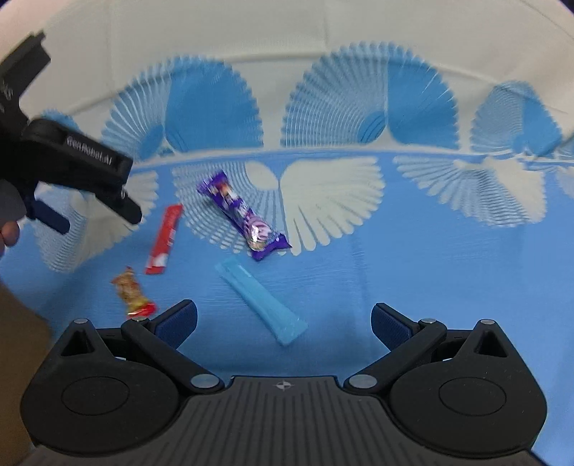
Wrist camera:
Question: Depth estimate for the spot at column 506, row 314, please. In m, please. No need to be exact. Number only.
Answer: 0.16

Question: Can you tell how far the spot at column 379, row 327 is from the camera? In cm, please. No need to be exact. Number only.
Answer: 12

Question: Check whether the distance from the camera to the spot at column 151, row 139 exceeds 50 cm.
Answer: no

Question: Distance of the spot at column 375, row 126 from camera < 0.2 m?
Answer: no

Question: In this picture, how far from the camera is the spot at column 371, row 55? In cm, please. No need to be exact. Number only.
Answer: 28

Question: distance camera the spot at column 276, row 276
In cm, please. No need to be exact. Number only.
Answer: 23

